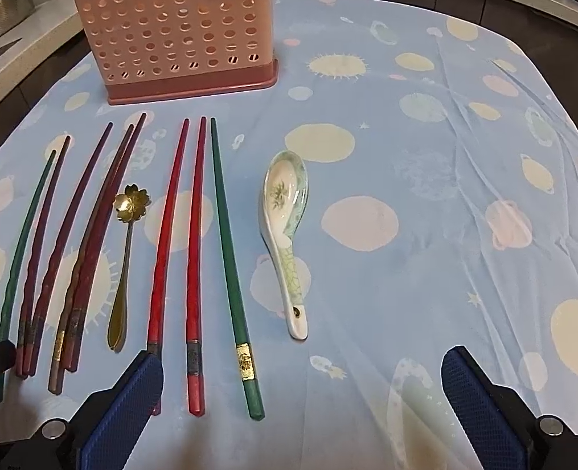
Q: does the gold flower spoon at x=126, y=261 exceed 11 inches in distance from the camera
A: no
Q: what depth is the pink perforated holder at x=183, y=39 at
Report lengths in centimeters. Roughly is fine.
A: about 27 centimeters
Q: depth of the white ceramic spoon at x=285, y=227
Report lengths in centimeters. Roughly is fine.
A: about 22 centimeters
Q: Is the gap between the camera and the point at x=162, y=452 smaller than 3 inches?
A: no
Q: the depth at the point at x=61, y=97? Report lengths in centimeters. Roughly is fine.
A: about 36 centimeters
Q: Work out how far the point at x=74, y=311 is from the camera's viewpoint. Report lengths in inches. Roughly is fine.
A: about 7 inches
